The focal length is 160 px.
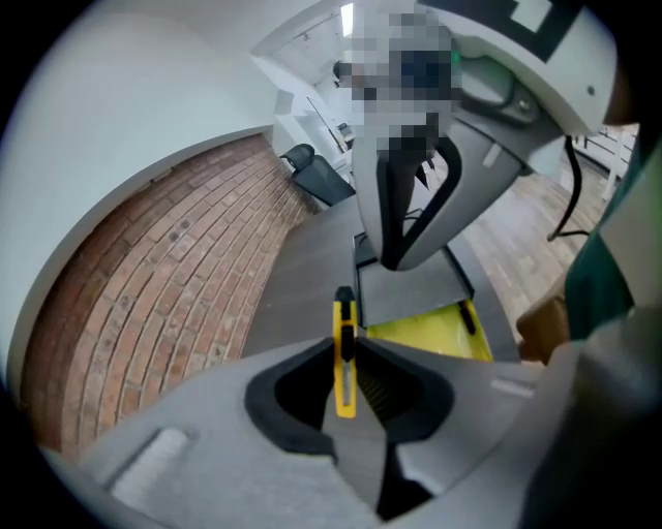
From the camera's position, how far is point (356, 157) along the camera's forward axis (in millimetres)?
95

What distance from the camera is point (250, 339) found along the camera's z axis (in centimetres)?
55.5

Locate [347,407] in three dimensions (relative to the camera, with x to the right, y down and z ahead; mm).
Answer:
(10, 131, 110)

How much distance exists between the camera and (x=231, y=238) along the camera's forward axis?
66.7 cm

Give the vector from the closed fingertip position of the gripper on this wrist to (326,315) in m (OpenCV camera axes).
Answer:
(-0.036, 0.100, 0.326)

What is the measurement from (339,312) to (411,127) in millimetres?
134

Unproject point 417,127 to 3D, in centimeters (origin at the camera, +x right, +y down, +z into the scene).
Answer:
(4.6, -7.7, 6.7)

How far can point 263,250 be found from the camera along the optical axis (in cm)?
81.6

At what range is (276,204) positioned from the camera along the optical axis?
1021mm

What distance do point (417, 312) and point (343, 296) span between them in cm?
19.7

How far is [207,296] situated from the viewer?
50.5 centimetres

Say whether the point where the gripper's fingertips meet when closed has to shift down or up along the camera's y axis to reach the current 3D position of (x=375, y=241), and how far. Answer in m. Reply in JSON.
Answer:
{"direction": "up", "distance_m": 0.069}

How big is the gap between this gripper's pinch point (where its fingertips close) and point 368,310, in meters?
0.208

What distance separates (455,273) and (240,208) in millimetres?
953

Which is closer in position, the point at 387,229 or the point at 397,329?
the point at 387,229

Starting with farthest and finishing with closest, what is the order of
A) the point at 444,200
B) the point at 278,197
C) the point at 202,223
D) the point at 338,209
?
1. the point at 278,197
2. the point at 338,209
3. the point at 202,223
4. the point at 444,200

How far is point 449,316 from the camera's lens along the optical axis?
260mm

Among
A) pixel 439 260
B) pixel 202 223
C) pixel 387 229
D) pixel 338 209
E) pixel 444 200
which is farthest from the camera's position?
pixel 338 209

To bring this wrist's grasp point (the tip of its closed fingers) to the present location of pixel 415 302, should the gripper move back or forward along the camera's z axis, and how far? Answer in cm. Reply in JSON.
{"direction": "forward", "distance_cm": 15.3}

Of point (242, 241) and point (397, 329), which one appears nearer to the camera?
point (397, 329)

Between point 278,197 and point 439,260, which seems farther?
point 278,197

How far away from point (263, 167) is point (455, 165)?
4.224 ft

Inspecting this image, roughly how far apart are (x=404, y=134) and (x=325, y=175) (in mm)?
1287

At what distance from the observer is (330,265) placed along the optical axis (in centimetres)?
56.3

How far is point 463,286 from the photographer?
0.227 metres

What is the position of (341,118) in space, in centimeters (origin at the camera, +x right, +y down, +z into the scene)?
(16.9, -418.6, 358.3)
